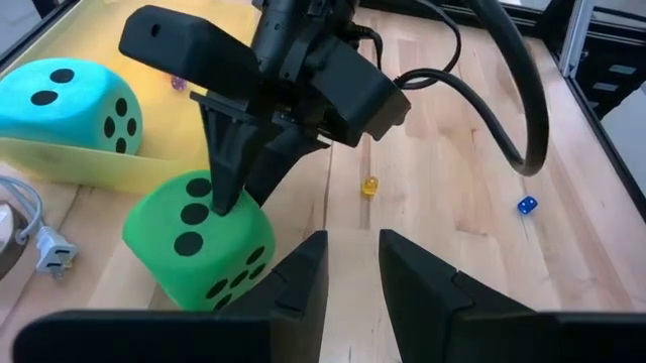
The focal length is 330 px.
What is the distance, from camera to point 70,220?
0.28 m

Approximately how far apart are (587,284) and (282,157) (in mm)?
310

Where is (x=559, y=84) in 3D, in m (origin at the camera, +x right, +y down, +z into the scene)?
(0.364, -0.157, 0.503)

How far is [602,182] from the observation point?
0.39 meters

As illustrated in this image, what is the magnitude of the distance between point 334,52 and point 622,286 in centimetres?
35.2

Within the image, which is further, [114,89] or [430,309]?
[114,89]

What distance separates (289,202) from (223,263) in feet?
0.40

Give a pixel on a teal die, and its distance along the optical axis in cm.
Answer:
(70, 96), 25.2 cm

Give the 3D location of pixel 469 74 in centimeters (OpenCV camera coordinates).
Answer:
(21.7, -16.7, 48.9)

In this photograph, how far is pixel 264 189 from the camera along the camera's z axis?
0.25 meters

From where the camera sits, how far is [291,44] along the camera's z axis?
19.0cm

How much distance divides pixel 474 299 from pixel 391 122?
0.16 meters

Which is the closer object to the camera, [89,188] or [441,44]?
[89,188]

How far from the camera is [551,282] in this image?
303 mm

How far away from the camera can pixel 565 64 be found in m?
0.52

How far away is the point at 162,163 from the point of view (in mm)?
251

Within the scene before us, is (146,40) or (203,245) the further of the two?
(203,245)

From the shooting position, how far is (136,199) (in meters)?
0.29
